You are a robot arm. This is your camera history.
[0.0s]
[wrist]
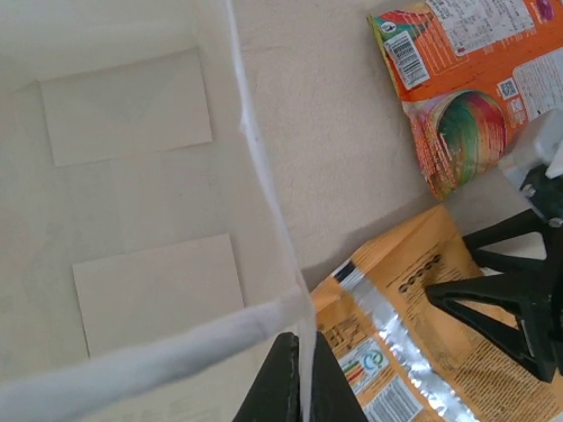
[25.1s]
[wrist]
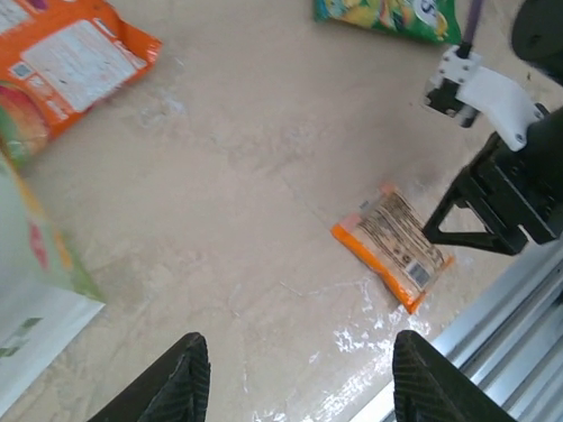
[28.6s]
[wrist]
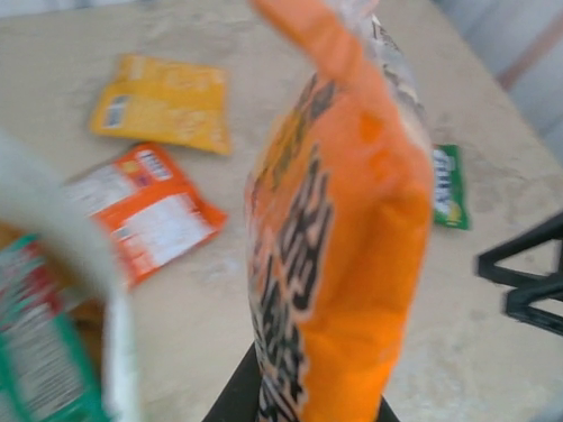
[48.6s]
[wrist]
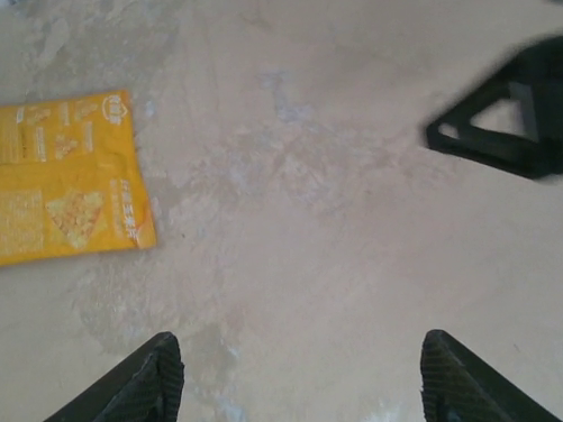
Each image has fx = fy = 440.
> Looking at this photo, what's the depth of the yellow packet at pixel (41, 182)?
33.6 centimeters.
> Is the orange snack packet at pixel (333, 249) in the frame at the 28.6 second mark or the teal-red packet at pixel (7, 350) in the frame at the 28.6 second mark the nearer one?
The orange snack packet.
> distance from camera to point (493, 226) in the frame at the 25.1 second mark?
28.4 centimeters.
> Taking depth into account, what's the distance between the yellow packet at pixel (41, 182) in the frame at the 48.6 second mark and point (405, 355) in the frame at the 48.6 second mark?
31.5 centimeters.
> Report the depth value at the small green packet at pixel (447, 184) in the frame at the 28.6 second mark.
57.9 centimeters.
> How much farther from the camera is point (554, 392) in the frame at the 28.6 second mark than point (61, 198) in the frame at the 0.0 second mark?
20.8 centimeters.
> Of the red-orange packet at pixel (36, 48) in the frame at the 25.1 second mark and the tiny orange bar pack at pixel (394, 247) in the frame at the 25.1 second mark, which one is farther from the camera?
The tiny orange bar pack.
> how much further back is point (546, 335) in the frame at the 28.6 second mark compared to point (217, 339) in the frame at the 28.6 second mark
10.4 centimeters.
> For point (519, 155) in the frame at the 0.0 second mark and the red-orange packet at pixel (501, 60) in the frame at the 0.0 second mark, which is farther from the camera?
The red-orange packet at pixel (501, 60) in the frame at the 0.0 second mark.
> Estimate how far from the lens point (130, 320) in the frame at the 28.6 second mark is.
42.5 centimeters.
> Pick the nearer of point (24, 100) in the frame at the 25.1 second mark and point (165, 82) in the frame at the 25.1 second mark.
Point (24, 100) in the frame at the 25.1 second mark.
